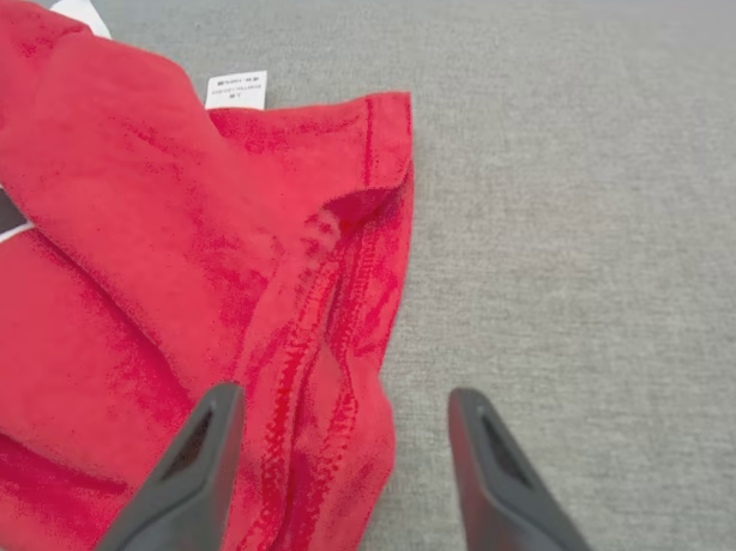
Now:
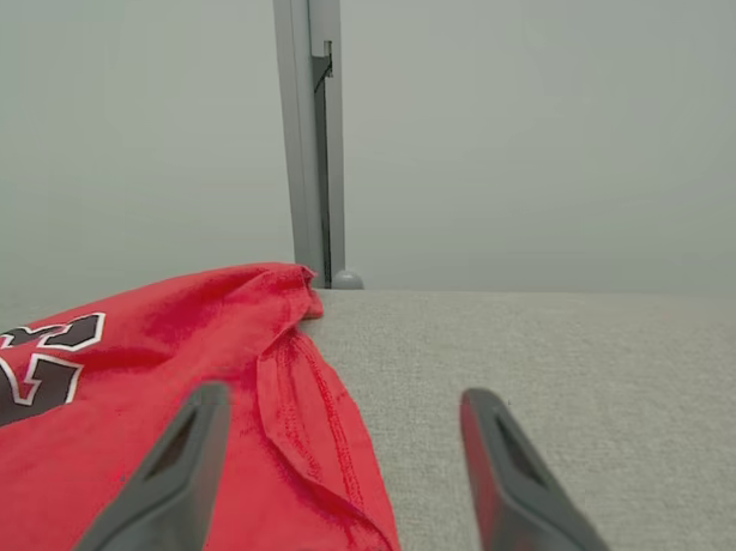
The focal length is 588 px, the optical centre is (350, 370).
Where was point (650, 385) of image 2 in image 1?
[686, 55]
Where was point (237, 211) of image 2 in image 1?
out of view
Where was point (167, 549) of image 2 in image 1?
on the gripper
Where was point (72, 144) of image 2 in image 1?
out of view
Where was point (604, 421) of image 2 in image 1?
[634, 82]
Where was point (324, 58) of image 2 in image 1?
out of view
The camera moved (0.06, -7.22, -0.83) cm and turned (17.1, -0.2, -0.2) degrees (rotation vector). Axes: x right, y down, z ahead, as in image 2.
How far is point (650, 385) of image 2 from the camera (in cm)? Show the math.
In image 1: (686, 55)
Lens distortion: too large to triangulate
Depth ≈ 32.0 cm
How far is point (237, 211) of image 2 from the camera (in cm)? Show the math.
In image 1: out of view, so can't triangulate
Depth ≈ 70.4 cm
